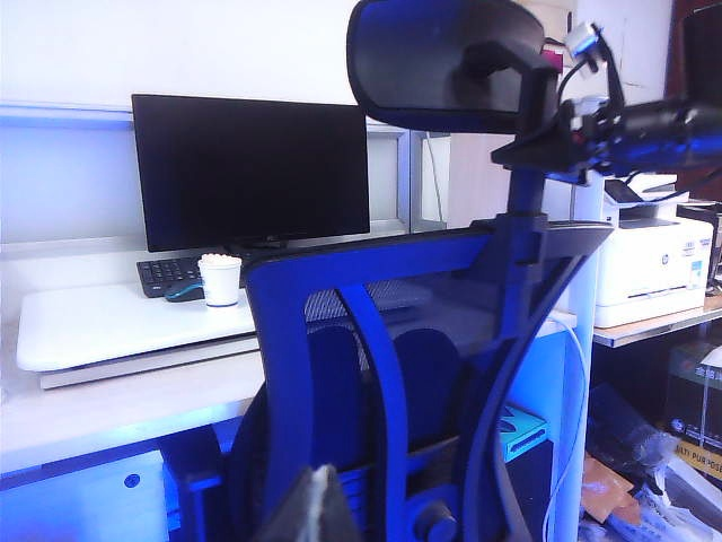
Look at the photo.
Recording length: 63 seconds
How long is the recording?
63 seconds
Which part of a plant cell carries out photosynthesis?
The chloroplast
Need depth of the printer located at (654, 265) from the camera.
1.27m
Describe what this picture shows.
An office chair with a headrest stands in front of a white desk holding a computer setup and a small cup, with a printer on a shelf to the right and clutter beneath it.
Please determine whether the keyboard located at (169, 273) is closer to the camera than the white cup located at (220, 280).
no
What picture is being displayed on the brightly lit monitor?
The monitor isn't brightly lit; its screen is black and shows no picture.
is the camera less than 3m away from the dark monitor located at (247, 169)
yes
At what distance from the camera does the point at (598, 514) appear?
1.27m
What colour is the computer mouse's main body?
The mouse is mostly black or dark.
